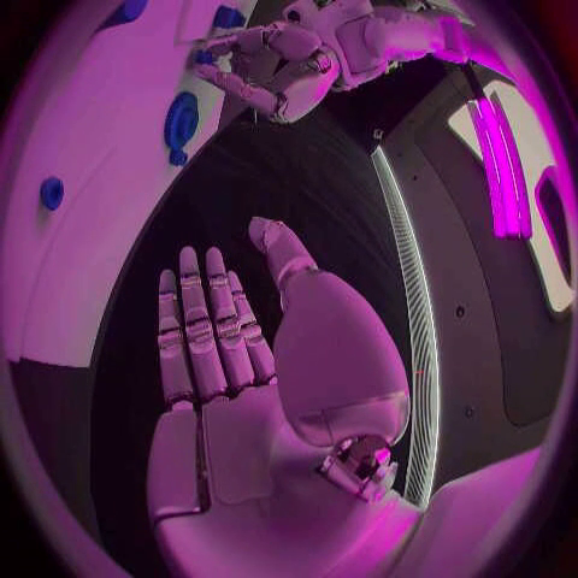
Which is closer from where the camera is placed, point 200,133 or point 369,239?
point 200,133

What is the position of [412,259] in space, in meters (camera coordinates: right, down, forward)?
(1.422, -0.262, 1.489)

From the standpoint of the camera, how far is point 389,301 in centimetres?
119.0

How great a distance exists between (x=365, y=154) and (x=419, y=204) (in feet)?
3.993

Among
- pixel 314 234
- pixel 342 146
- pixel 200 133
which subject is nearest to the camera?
pixel 200 133

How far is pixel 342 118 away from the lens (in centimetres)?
186.3

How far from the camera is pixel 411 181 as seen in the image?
1547 mm

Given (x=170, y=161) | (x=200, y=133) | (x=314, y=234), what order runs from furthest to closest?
(x=314, y=234) → (x=200, y=133) → (x=170, y=161)

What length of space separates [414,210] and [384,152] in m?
1.154

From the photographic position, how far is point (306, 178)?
3.275 ft

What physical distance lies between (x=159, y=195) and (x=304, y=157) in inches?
45.88

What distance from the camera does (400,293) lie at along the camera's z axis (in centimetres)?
137.0

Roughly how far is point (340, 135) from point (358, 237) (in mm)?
1425

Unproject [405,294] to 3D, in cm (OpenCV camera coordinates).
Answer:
(126.5, 4.9, 144.9)

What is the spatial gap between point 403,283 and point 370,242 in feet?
2.167

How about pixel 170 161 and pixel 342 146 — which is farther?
pixel 342 146

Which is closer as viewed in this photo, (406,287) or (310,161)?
(310,161)

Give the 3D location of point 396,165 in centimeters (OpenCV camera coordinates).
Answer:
(161.9, -143.4, 178.1)

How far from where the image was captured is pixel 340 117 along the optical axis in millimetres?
1848

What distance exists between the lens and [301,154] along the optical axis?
1059mm

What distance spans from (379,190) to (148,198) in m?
2.534

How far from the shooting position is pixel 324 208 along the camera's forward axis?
3.325ft

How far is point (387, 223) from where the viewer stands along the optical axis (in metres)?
1.682
